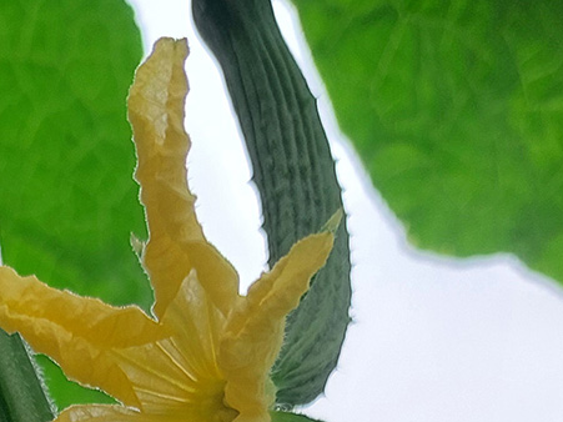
Quick one: depth of the surface at (177, 302) (inches)? Roughly is fine.
=> approx. 8 inches
Need depth of the surface at (246, 342) from the camera. Give it in inches. Roughly is fine.
=> approx. 7 inches
The yellow cucumber flower seen at (145, 367) is how far from the camera (inches)? Roughly is fine.
=> approx. 8 inches
What's the distance to the flower petal seen at (171, 185) from the camera position (inches)? Roughly is fine.
=> approx. 7 inches
